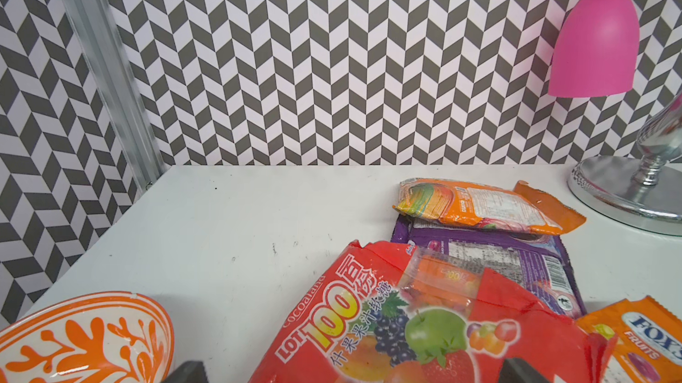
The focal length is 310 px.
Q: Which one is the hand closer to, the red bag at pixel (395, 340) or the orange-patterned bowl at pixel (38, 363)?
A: The red bag.
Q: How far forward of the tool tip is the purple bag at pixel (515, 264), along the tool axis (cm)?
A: Approx. 14.3 cm.
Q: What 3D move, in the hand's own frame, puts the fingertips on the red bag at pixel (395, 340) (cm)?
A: Right 3.5 cm / down 6.6 cm / forward 6.2 cm.
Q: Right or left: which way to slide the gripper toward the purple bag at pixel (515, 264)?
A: Right.
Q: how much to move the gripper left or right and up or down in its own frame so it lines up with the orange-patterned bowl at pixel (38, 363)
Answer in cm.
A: Left 18.9 cm / down 9.1 cm.
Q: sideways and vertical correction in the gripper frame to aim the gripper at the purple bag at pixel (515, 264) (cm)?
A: Right 15.0 cm / down 8.0 cm.
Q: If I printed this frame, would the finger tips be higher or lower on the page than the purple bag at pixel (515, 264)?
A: Lower.
